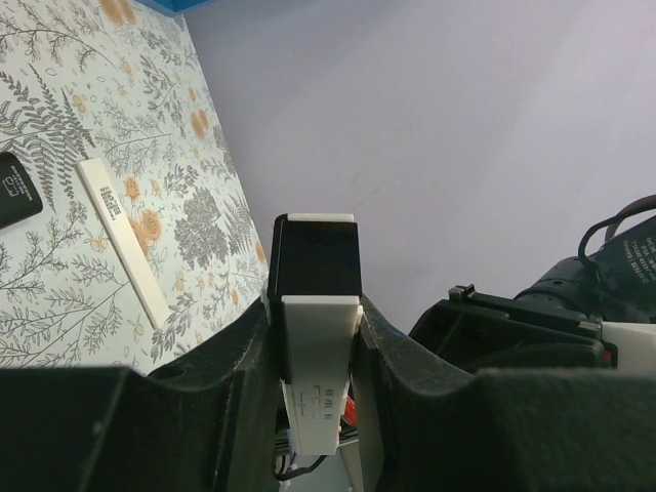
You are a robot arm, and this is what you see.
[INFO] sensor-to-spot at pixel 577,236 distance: 73.8 centimetres
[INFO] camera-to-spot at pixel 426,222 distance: 75.2 centimetres
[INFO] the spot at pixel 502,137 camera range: 69.6 centimetres
